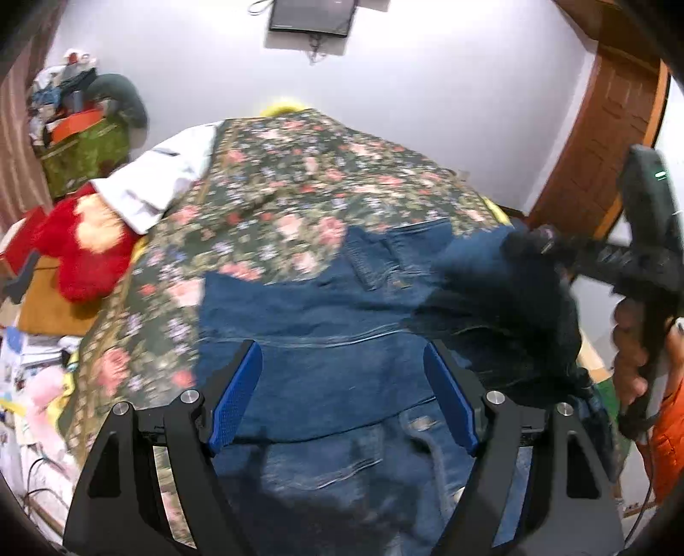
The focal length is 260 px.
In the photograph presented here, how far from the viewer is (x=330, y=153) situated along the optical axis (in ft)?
2.105

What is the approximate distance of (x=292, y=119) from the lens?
66.4cm

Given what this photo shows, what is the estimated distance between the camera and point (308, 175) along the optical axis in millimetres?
589

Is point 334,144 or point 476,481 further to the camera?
point 334,144

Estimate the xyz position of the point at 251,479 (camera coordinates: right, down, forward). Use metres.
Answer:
(-0.086, 0.190, 0.179)

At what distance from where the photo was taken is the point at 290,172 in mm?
561

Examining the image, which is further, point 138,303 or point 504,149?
point 504,149

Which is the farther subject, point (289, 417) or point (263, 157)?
point (263, 157)

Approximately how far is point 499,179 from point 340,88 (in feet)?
4.760

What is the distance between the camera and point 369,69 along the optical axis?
1.114m

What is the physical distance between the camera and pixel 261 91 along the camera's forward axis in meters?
1.124

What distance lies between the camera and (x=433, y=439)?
200mm

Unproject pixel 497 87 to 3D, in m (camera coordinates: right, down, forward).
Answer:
(1.027, -1.250, 1.182)

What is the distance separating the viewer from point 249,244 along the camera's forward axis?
0.403 metres

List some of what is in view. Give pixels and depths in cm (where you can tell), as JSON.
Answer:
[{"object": "denim jacket", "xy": [325, 368], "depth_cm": 28.2}, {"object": "floral bed", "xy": [325, 180], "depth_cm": 60.4}, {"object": "red plush toy", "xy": [86, 252]}]

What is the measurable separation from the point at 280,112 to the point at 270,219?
3.767 ft

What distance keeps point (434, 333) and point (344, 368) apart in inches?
4.65

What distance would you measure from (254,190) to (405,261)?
324 mm
